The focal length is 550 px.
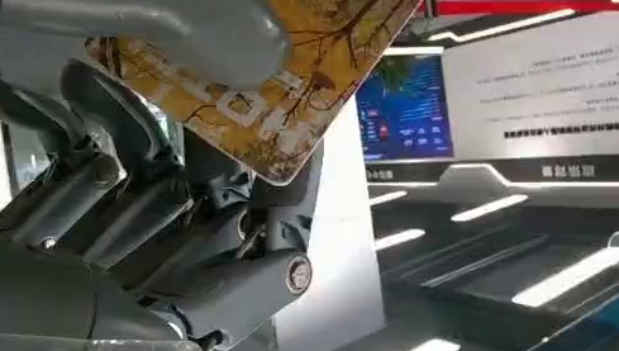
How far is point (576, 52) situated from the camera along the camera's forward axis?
258.64 inches

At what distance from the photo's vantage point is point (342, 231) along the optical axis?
384.7 centimetres

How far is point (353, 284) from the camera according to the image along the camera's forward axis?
12.847 feet

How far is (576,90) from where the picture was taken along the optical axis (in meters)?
6.647

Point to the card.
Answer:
[289,27]

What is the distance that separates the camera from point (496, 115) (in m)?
7.271

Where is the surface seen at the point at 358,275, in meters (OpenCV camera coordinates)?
(0.338, 0.701, 3.951)

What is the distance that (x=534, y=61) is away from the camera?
686.5 centimetres

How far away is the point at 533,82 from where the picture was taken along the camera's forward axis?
271.97 inches

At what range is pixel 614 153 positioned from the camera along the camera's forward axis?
21.486 ft
